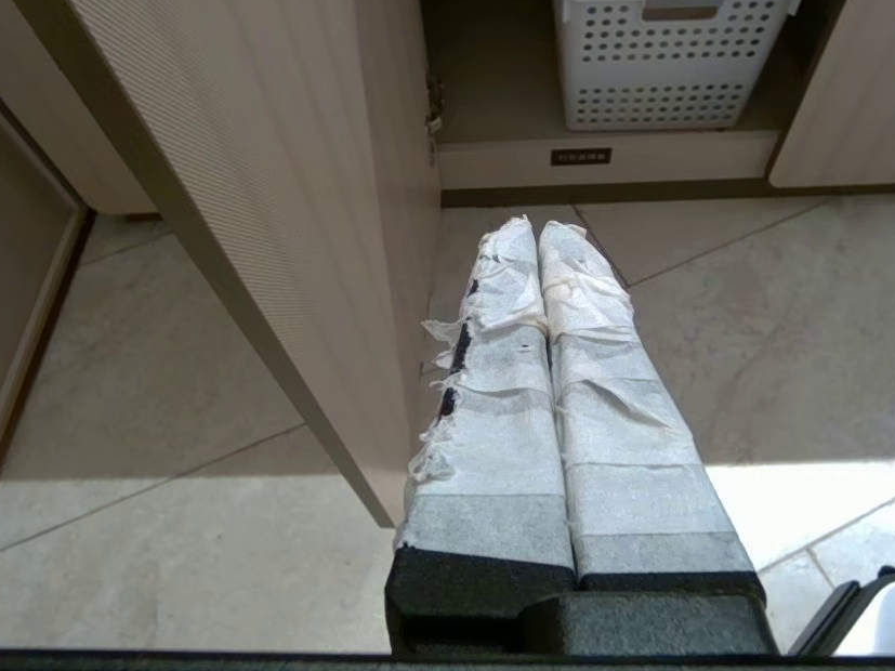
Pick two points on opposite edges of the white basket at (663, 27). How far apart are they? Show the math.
True size ~ 24.6 cm
Edge pixels: (560, 45), (798, 4)
Size in pixels = sqrt((798 - 560)**2 + (45 - 4)**2) = 242 px
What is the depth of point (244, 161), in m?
0.293
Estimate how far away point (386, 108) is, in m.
0.567
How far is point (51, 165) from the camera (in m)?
0.867
